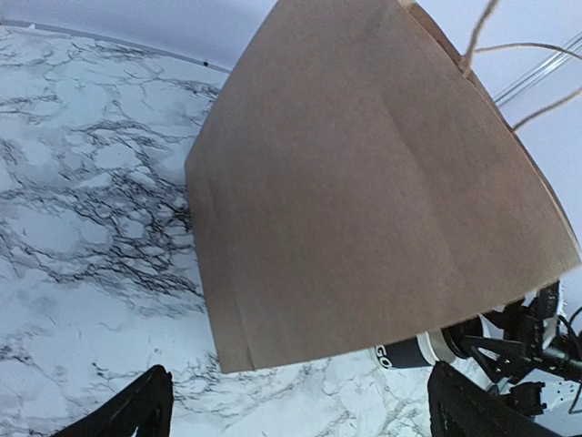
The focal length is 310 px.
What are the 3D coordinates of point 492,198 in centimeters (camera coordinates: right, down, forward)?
(8.2, -1.1, 11.0)

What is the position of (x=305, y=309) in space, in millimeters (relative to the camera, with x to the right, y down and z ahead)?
(5, 55, 192)

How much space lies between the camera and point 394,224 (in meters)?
0.145

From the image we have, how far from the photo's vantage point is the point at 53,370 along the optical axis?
18.9 cm

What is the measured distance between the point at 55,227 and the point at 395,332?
314 mm

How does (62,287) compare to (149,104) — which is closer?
(62,287)

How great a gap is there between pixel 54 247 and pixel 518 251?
1.164 ft

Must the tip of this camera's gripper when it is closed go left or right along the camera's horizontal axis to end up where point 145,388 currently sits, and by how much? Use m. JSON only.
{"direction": "left", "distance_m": 0.046}

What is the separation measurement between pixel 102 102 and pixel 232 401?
15.81 inches

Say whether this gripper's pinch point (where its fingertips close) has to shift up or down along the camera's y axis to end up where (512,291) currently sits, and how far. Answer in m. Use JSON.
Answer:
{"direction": "up", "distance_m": 0.025}

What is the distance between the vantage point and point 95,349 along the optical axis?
0.222m

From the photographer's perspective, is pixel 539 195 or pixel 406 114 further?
pixel 406 114

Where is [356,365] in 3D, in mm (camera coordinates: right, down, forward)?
(83, 194, 388)

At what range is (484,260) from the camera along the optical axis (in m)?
0.113

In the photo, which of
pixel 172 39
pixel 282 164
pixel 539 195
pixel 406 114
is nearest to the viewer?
pixel 539 195

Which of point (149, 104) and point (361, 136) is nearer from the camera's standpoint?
point (361, 136)

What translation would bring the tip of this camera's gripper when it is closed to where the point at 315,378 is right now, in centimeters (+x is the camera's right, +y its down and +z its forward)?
(2.2, 13.4, 25.0)

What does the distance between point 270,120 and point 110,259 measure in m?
0.208

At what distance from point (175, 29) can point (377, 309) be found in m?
0.549

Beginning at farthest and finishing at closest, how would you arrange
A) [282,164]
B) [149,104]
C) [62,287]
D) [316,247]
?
1. [149,104]
2. [62,287]
3. [282,164]
4. [316,247]

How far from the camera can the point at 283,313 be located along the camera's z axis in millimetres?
209

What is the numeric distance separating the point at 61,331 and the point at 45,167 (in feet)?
0.591

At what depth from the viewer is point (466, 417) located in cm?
6.5

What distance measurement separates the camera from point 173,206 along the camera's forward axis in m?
0.340

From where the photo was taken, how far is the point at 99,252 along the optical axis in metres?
0.265

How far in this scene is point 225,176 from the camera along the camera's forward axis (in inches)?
10.58

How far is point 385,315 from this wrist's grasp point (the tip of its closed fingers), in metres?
0.072
